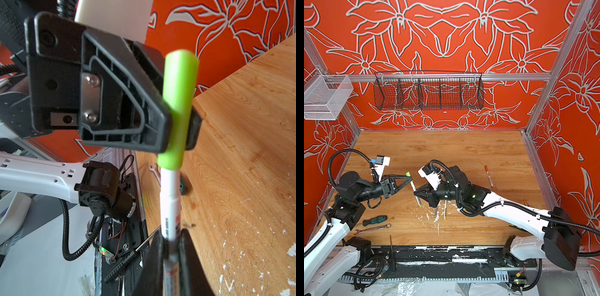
Input: camera to the green pen cap @ column 180, row 84 distance pls
Use centimeters. A rough figure will do.
Output: Around 6 centimetres.
Input: I want to know how far the white pen @ column 170, row 200 is from the camera. Use centimeters. A rough figure will do.
Output: Around 8 centimetres.
Input: Looking at this photo, what's the depth of pixel column 258, row 133 (centimeters)? A rough figure will do.
Output: Around 36 centimetres.
Input: Quick check: how far is pixel column 81, row 192 from the green pen cap @ column 180, row 84 (centimeters)? A rough figure will do.
Output: Around 32 centimetres.
